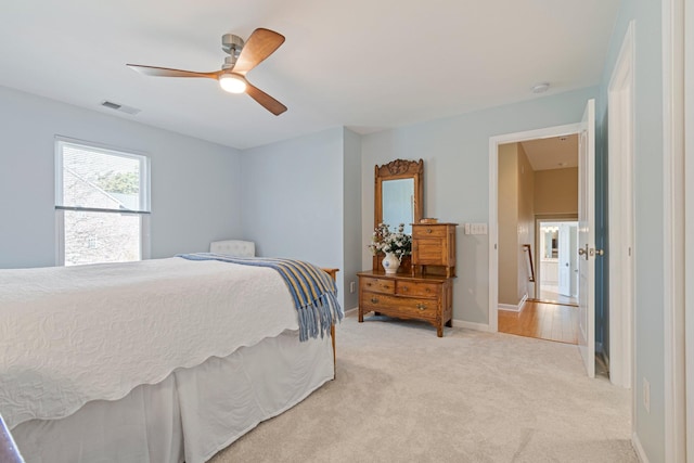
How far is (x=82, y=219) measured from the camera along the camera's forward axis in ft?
11.4

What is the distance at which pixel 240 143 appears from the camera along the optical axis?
4789 millimetres

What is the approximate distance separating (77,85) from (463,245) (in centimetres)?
412

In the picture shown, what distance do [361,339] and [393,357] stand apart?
0.52 m

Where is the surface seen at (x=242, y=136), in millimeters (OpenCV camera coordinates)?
(-1447, -1320, 4422)

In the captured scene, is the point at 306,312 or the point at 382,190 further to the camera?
the point at 382,190

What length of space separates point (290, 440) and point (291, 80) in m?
2.71

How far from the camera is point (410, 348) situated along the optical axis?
293 cm

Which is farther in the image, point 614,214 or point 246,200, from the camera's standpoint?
point 246,200

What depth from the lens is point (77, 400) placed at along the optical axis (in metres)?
1.10

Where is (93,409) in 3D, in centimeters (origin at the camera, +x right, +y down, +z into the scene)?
(-94, 66, 119)

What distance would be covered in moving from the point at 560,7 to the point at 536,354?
2.61 metres

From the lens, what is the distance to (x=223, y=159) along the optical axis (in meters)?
4.87

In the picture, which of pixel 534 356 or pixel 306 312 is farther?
pixel 534 356

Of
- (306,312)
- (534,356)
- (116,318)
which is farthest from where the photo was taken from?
(534,356)

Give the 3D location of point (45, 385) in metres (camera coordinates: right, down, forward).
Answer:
(-0.97, 0.50, 1.03)

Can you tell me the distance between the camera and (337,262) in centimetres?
412

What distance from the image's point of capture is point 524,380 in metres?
2.31

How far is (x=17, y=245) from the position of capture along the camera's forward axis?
2.99 meters

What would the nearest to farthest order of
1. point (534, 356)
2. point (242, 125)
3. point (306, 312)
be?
point (306, 312)
point (534, 356)
point (242, 125)

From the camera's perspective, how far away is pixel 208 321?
1.54 m

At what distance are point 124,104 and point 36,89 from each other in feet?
2.20

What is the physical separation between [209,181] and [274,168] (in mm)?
955
